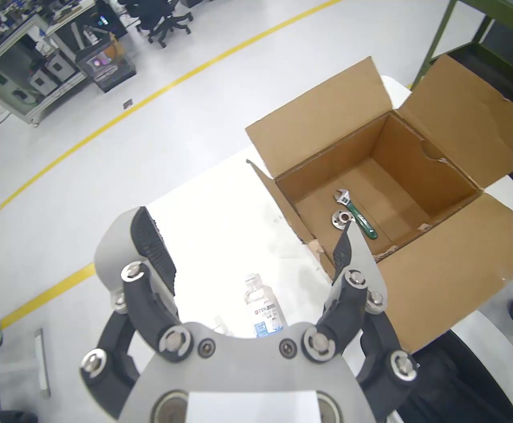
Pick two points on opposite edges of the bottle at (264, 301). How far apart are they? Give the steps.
True span ≈ 7.1 cm
Opposite edges: (247, 309), (276, 297)
Span in pixels = √((276 − 247)² + (309 − 297)²) = 31 px
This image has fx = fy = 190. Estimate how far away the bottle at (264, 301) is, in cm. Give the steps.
Depth = focal length × true span / span in pixels = 190 × 7.1 / 31 = 43.5 cm
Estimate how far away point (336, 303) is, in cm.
7.6
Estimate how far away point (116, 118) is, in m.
1.972
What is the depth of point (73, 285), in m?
1.327
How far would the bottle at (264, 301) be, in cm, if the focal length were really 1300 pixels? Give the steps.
Depth = focal length × true span / span in pixels = 1300 × 7.1 / 31 = 297.7 cm
